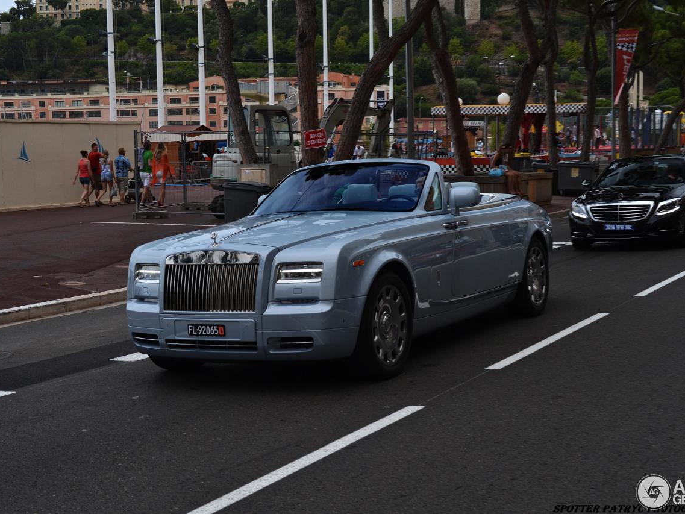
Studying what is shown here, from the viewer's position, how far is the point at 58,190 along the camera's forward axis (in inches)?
1213

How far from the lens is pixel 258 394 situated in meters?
7.17

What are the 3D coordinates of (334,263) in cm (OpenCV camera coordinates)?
(-6, 5, 686)

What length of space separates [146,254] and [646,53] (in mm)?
42653

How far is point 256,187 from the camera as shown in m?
18.9

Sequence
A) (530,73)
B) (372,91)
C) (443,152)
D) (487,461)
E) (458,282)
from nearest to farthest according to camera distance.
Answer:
1. (487,461)
2. (458,282)
3. (372,91)
4. (530,73)
5. (443,152)

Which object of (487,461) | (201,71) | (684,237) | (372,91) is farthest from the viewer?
(201,71)

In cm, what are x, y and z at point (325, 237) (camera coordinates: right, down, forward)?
(-13, -14, 720)

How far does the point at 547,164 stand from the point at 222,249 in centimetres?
3512

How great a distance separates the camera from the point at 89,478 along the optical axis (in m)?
5.29

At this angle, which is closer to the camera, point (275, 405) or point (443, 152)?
point (275, 405)

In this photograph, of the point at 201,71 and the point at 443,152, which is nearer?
the point at 443,152

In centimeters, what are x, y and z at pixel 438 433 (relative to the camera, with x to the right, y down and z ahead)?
(57, 105, 595)

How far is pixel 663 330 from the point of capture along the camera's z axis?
937 cm

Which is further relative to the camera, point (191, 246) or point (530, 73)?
point (530, 73)

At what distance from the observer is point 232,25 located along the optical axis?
24.7 m

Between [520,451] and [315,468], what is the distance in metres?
1.14

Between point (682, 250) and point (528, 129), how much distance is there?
3661 cm

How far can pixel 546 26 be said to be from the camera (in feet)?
101

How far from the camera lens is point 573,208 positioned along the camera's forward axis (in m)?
17.5

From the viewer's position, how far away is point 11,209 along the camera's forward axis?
2926cm

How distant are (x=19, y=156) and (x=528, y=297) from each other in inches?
882

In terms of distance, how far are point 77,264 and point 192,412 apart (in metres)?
10.5
